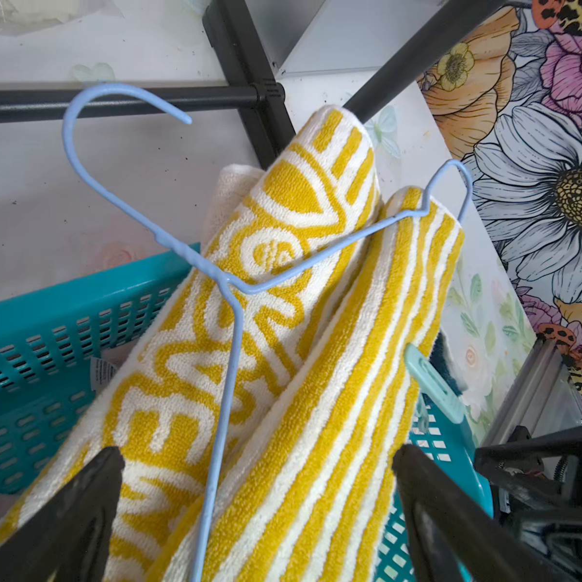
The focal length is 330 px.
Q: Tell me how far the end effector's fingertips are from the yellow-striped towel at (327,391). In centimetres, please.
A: 5.7 centimeters
